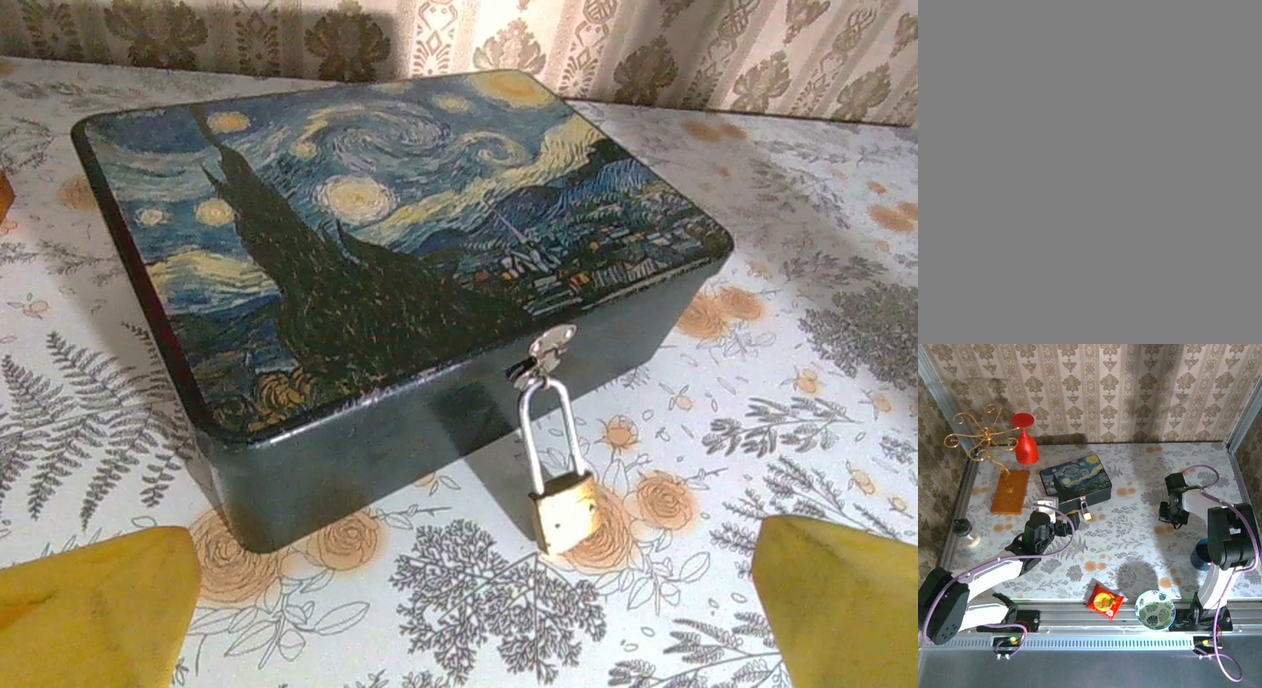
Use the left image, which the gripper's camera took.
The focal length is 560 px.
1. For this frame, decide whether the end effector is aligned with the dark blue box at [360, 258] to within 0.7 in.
No.
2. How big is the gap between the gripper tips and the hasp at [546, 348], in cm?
About 12.3 cm.
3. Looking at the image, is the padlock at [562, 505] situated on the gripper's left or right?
Right.
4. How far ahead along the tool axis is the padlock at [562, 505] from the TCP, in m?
About 0.106 m.
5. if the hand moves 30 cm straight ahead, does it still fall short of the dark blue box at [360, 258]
No.
